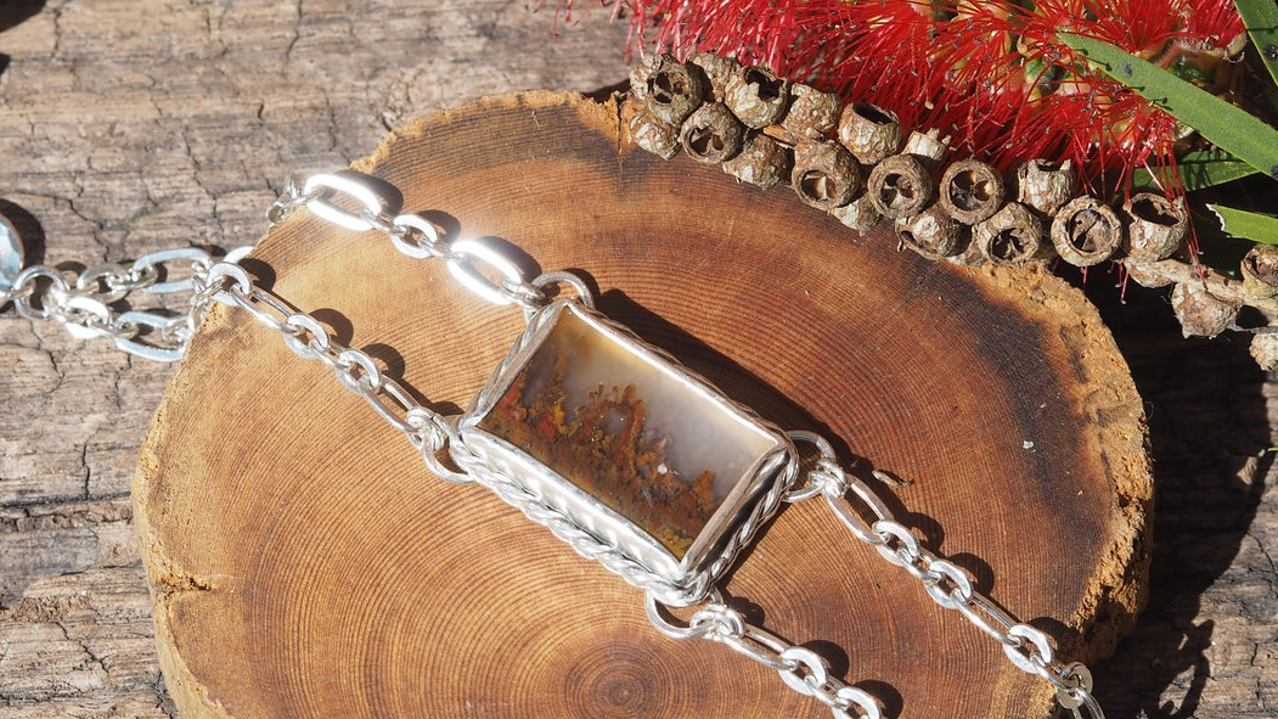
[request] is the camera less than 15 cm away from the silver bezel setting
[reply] Nope
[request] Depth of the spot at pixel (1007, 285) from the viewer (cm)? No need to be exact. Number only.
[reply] 23
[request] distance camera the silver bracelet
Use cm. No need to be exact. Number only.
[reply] 23
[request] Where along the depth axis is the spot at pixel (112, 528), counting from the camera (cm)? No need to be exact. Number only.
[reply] 26
